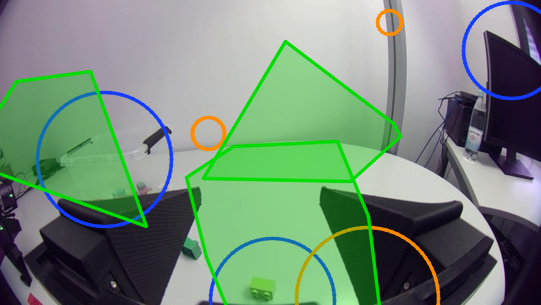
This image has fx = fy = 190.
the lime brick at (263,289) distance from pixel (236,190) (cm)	29.3
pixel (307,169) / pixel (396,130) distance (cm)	36.3
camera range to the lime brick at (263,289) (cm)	19.6
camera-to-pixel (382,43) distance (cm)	69.1
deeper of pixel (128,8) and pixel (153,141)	pixel (128,8)
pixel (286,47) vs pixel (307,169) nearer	pixel (307,169)
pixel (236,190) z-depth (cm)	47.3
